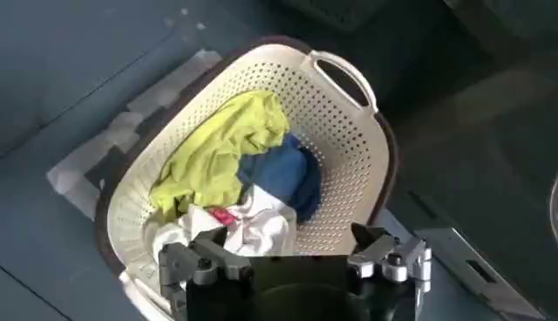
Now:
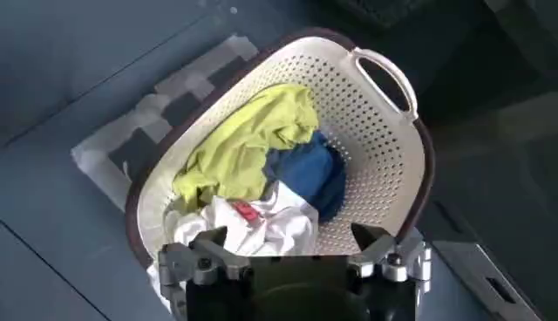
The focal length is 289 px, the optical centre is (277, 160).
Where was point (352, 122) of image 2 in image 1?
[320, 122]
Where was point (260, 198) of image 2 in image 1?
[236, 203]
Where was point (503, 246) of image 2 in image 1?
[478, 228]
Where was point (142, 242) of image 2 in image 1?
[114, 252]
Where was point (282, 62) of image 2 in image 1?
[244, 70]
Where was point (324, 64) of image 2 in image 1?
[286, 69]
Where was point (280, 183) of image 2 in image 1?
[255, 187]
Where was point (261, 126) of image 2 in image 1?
[230, 133]
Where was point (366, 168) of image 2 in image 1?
[339, 165]
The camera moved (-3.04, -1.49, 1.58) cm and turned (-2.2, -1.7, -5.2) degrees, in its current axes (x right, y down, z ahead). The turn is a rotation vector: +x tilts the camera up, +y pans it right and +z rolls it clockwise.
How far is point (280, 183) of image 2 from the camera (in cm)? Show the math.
In image 1: (255, 187)
Lens distortion: small
With the camera's turn undone = (255, 187) rotated by (2.2, 1.7, 5.2) degrees = (262, 174)
Disparity in x = 262 - 280 = -18 px
Pixels from centre = 262 - 277 = -15 px
Depth = (focal length · move right - pixels from centre · move ahead) / disparity = (289 · (-3.04) - (-15) · 1.58) / (-18) = (-878.56 - (-23.7)) / (-18) = -854.86 / (-18) = 47.5 cm
